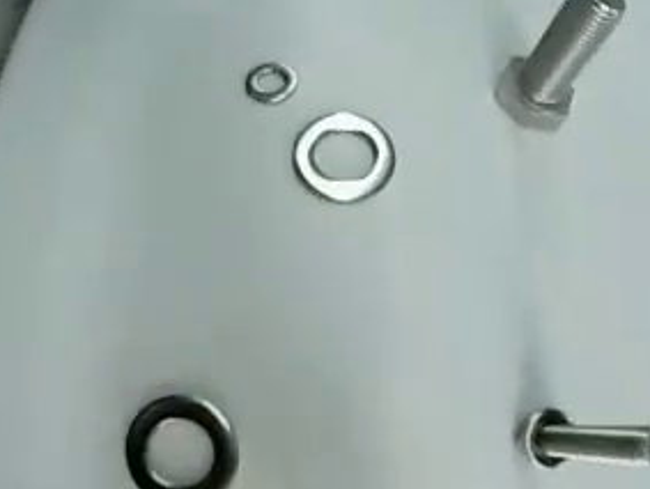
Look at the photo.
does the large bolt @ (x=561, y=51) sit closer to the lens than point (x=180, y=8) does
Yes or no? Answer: Yes.
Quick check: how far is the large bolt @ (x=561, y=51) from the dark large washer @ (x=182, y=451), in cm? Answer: 18.4 centimetres.
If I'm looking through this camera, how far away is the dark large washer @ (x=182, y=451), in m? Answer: 0.134 metres.
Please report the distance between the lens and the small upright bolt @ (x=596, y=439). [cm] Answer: 10.7 centimetres.
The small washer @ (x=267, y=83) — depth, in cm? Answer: 18.1 centimetres.
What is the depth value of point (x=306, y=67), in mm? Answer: 185 millimetres.
